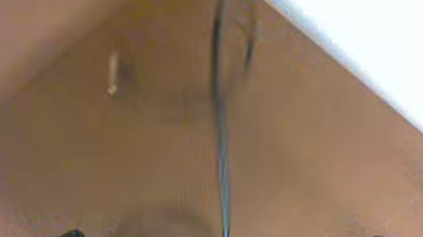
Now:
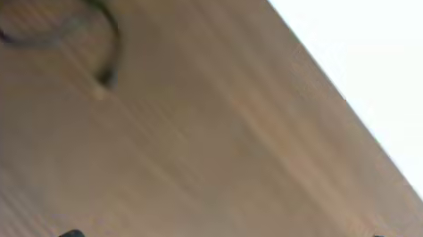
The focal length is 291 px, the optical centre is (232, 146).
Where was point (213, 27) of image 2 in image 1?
[302, 116]
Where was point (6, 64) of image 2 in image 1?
[117, 178]
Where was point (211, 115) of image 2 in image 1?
[308, 211]
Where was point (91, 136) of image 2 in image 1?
out of view
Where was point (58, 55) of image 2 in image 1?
[158, 164]
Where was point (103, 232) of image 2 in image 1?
out of view
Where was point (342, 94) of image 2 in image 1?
out of view
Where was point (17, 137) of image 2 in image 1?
out of view
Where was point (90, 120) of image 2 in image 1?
[187, 225]
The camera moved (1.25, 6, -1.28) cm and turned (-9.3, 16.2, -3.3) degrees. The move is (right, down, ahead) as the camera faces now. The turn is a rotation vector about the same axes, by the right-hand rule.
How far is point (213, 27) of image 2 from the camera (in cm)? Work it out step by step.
Same point in image 1: (302, 116)
Lens distortion: small
With the camera's turn undone = (302, 116) rotated by (9.3, -16.2, 3.3) degrees = (222, 70)
Disparity in y = 70 − 27 = 43 px
Pixels from centre = 70 − 146 = -76 px
Depth = (focal length × move down − pixels from centre × move ahead) ÷ disparity = (291 × 6 − (-76) × (-1.28)) ÷ 43 = (1746 − 97.28) ÷ 43 = 1648.72 ÷ 43 = 38.3 cm
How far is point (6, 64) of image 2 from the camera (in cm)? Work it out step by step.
Same point in image 1: (117, 178)
Lens distortion: small
With the camera's turn undone = (117, 178) rotated by (9.3, -16.2, 3.3) degrees = (6, 121)
Disparity in y = 121 − 64 = 57 px
Pixels from centre = 121 − 146 = -25 px
Depth = (focal length × move down − pixels from centre × move ahead) ÷ disparity = (291 × 6 − (-25) × (-1.28)) ÷ 57 = (1746 − 32) ÷ 57 = 1714 ÷ 57 = 30.1 cm
